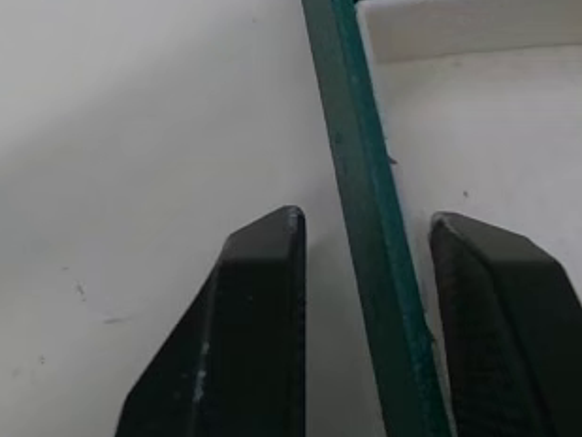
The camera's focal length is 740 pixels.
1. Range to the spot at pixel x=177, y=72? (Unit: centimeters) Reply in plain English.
12 cm.
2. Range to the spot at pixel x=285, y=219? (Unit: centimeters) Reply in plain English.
9 cm.
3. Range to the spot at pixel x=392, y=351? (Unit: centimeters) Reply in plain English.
9 cm.
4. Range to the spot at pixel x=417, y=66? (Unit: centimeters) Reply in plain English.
11 cm.
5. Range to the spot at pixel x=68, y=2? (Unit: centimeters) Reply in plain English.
12 cm.
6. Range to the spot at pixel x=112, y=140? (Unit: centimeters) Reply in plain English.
11 cm.
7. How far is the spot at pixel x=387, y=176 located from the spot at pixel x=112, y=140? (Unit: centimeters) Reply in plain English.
Somewhere around 5 cm.
